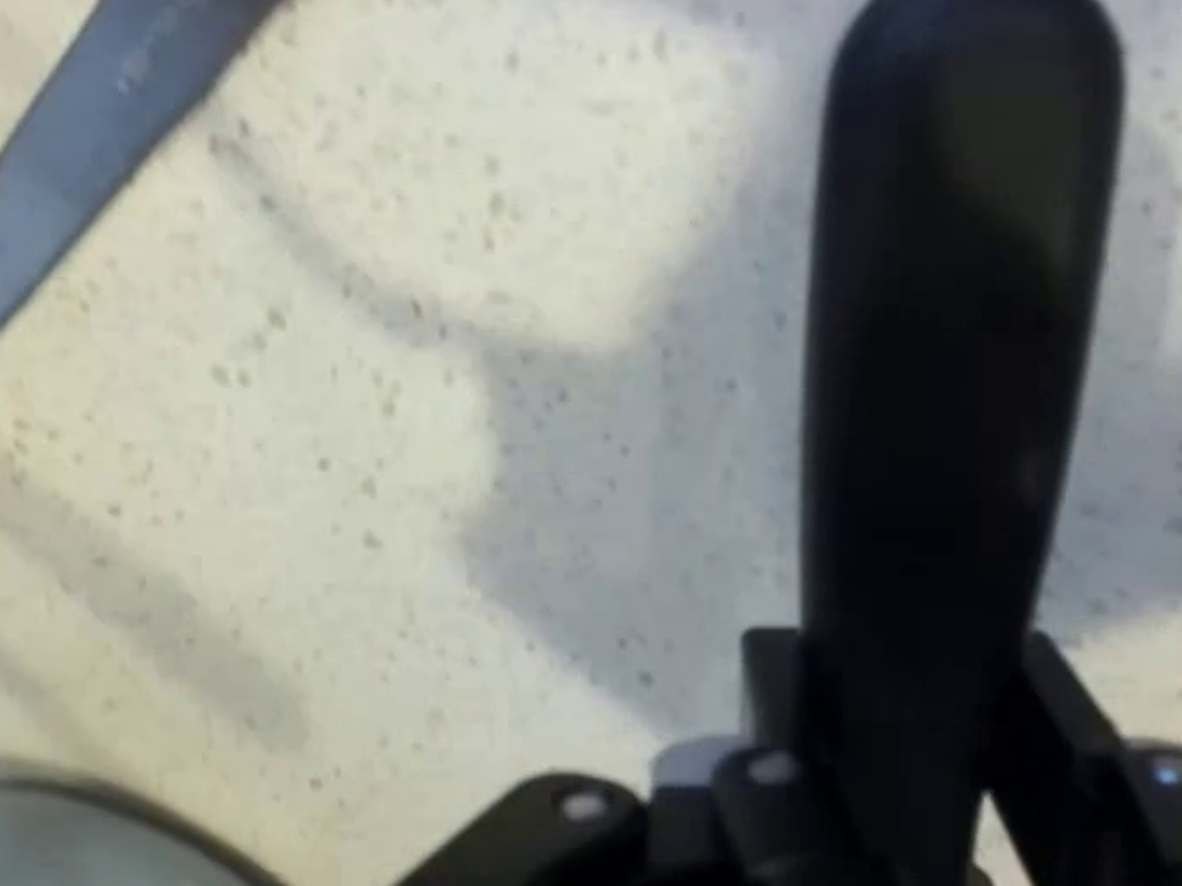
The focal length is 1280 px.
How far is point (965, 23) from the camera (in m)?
0.112
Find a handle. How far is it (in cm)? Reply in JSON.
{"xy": [968, 148], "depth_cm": 11.7}
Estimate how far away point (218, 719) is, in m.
0.324
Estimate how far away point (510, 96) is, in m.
0.188
